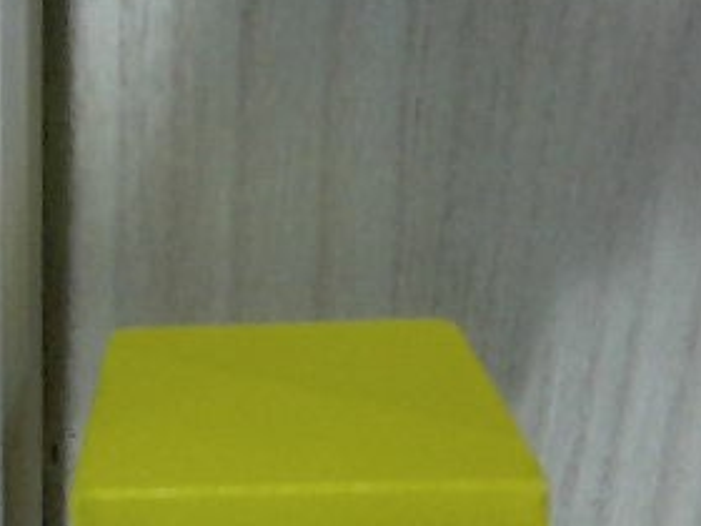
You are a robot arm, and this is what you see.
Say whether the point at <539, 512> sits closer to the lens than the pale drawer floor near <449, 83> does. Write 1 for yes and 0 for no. 1
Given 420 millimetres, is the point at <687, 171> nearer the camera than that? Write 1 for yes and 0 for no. 1
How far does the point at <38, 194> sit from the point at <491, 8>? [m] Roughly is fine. Roughly 0.07 metres in a straight line.
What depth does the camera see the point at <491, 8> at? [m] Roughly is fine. That's 0.17 metres.
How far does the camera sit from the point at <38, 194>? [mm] 164 millimetres from the camera.
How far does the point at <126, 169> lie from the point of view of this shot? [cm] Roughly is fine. Around 17 centimetres.
